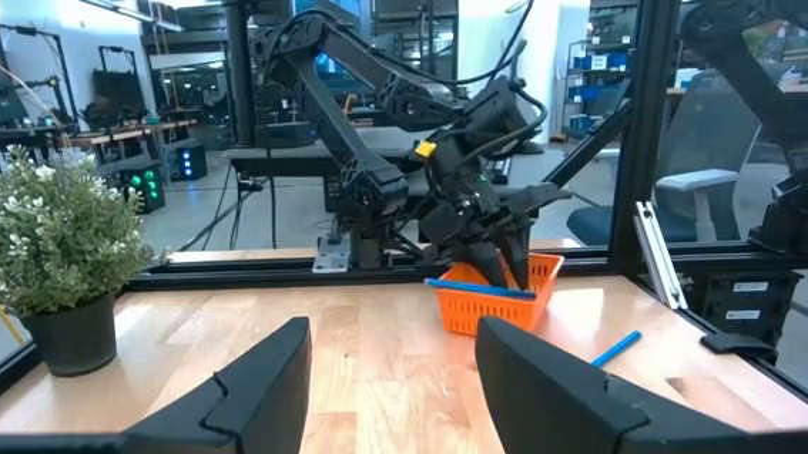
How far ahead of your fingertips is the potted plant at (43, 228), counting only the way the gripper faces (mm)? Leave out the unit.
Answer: 269
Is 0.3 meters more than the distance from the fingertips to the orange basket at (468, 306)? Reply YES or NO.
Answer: NO
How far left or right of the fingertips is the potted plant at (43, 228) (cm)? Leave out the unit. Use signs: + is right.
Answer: -27
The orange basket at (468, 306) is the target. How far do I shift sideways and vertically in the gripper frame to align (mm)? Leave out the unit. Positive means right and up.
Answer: 110, -161
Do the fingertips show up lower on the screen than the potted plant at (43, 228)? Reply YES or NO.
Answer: YES
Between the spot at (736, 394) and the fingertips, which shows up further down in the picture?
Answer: the spot at (736, 394)
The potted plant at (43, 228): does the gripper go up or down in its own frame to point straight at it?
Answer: down
